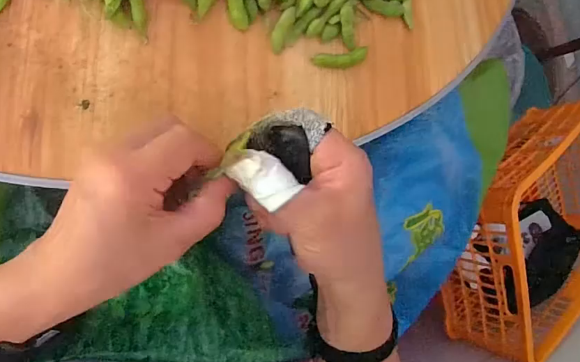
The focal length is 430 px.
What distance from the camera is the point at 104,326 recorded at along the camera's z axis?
10.86 inches

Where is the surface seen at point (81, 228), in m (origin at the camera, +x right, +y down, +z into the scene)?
(-0.098, 0.025, 0.186)

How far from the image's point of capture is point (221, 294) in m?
0.335

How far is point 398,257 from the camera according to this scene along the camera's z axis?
1.407 feet

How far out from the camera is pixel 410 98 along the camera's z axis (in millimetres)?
354

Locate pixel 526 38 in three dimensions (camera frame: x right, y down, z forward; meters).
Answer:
(0.865, -0.452, 1.289)

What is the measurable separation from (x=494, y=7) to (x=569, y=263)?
1.732 feet

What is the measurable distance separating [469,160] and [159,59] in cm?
35.5

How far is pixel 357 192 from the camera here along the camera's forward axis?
23.9 centimetres

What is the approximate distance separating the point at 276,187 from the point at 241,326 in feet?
0.481

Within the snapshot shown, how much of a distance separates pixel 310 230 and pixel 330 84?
13.6cm

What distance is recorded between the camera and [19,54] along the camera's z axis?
232 mm

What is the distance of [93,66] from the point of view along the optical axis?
255 mm

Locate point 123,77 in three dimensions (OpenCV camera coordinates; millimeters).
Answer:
(-110, -69, 263)

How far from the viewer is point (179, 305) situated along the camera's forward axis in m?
0.304

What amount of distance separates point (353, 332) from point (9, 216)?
31.9cm

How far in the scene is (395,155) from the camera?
424 millimetres

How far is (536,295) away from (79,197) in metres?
0.748
